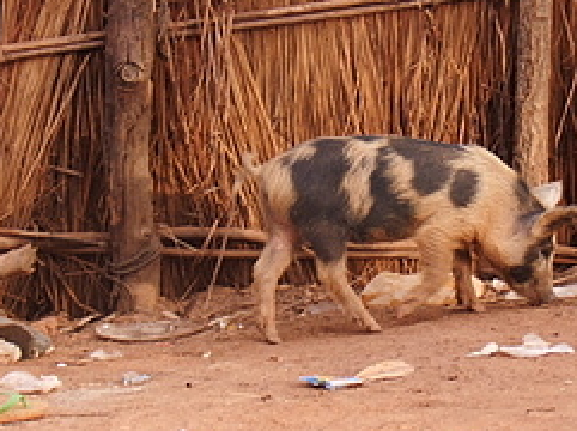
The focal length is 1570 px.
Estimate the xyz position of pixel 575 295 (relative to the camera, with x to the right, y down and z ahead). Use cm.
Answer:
(153, 43, 828)

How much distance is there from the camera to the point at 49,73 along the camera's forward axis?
8.53 metres

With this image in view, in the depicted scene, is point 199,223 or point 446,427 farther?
point 199,223

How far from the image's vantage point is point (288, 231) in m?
7.96

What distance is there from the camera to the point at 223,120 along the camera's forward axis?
28.2ft

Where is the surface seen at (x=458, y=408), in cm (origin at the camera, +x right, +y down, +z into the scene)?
(63, 72, 584)

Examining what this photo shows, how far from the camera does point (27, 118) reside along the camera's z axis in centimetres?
855

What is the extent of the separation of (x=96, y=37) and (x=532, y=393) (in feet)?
11.6

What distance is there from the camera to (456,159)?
796 centimetres

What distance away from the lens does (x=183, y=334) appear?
811cm

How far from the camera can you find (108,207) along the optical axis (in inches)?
336

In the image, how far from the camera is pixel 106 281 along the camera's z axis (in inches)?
345

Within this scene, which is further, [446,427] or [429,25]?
[429,25]

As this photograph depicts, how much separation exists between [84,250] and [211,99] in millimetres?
1077

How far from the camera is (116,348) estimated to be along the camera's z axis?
7.84m

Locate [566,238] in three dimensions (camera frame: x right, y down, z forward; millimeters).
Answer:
(1619, 134, 9085)

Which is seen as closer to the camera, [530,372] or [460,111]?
[530,372]

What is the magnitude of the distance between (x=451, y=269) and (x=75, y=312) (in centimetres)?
211

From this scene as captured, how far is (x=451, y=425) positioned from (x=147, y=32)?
3.51 m

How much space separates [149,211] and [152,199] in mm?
113

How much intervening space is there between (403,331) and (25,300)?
92.9 inches
